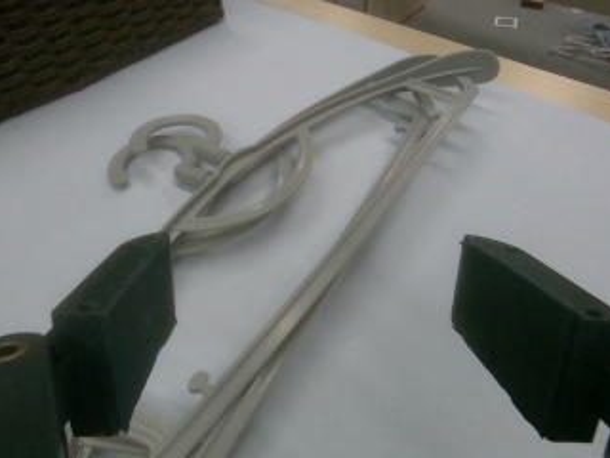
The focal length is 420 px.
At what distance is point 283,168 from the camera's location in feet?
0.91

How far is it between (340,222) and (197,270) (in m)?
0.09

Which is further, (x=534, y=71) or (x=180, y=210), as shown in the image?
(x=534, y=71)

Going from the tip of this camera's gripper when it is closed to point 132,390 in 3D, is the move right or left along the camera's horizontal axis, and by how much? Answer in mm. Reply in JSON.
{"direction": "left", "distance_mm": 32}

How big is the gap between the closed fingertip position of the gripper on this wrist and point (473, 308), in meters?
0.04

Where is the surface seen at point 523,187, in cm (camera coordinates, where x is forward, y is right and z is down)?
(28.9, 14.6, -2.8)

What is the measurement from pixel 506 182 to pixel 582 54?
1.83m

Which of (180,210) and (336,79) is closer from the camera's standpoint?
(180,210)

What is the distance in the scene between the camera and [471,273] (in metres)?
0.10

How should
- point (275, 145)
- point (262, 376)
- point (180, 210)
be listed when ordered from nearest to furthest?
point (262, 376) < point (180, 210) < point (275, 145)

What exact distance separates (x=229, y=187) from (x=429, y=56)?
206 millimetres

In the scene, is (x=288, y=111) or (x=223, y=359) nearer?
(x=223, y=359)

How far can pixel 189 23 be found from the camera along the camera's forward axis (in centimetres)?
41.3

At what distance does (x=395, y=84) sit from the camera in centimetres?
32.9

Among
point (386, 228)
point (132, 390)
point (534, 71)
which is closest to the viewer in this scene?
point (132, 390)

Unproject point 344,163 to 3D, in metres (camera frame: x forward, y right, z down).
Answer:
(0.301, 0.027, -0.047)

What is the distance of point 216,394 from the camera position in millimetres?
169

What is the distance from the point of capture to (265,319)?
21.7 centimetres

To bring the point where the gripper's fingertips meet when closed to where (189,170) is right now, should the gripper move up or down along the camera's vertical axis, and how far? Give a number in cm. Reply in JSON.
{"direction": "up", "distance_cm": 4.6}

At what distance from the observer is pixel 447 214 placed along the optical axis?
270mm

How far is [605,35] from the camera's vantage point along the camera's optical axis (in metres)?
1.78

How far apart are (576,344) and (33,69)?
388mm

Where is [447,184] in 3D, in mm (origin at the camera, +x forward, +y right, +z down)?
(289, 96, -30)

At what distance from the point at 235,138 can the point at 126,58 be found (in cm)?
15.5

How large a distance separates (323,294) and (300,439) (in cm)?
6.6

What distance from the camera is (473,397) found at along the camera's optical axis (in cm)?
19.6

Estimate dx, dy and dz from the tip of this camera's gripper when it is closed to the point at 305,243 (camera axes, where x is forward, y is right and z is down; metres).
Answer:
(0.139, -0.001, 0.002)
